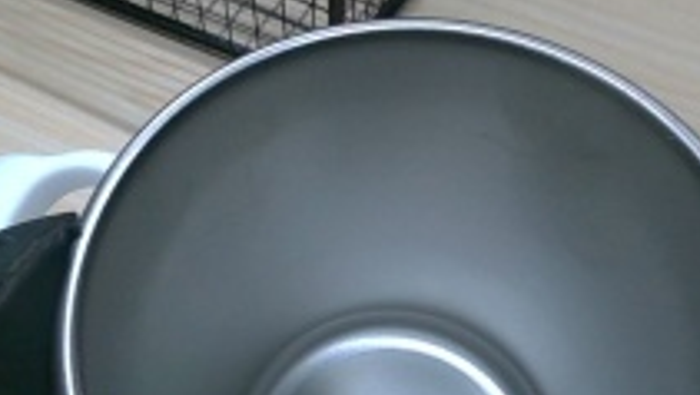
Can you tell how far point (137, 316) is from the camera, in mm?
93 mm.
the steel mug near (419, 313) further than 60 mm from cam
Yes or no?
Yes.
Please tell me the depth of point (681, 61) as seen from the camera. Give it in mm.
306 mm.
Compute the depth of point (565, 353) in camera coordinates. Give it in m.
0.106 m.
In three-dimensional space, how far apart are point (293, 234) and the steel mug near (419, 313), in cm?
2.7 cm.
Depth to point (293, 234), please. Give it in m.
0.109 m.
